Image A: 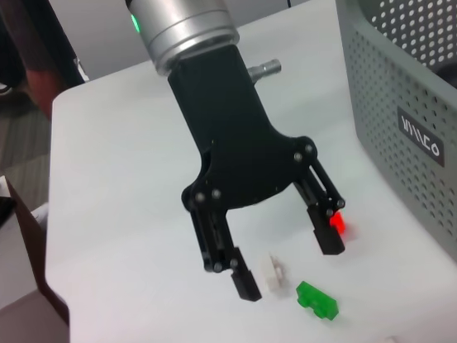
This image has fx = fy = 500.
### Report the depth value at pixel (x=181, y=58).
About 292 millimetres.

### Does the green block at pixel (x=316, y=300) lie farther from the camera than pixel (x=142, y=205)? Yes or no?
No.

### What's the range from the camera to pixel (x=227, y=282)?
About 428 millimetres.

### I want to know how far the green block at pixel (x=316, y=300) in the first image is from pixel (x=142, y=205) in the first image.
About 234 millimetres.

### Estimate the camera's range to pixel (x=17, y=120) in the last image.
About 2682 millimetres.

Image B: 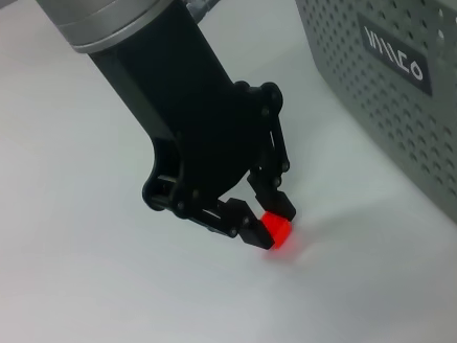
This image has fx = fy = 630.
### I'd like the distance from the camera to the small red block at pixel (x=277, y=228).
About 357 millimetres.

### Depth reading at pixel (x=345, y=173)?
About 387 millimetres.

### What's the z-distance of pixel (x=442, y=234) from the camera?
About 337 millimetres.

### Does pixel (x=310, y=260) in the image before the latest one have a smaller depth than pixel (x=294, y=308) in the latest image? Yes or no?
No.

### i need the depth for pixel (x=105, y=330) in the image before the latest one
About 429 millimetres.

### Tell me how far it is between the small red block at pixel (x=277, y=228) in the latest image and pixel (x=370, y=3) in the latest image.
About 136 millimetres.

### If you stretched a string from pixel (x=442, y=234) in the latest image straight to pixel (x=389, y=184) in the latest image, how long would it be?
About 46 millimetres.

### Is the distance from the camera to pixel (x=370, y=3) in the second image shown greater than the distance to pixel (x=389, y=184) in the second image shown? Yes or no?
No.

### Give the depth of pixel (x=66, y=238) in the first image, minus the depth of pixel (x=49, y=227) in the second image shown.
88 millimetres.

